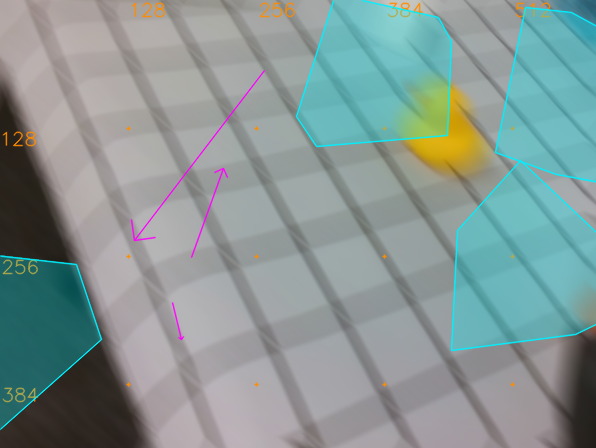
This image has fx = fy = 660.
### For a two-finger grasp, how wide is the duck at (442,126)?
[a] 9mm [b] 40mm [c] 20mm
[b]

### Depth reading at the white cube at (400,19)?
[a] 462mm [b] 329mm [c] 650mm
[a]

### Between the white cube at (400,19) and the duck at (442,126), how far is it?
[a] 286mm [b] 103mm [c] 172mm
[b]

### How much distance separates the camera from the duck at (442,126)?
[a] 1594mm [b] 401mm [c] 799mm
[b]

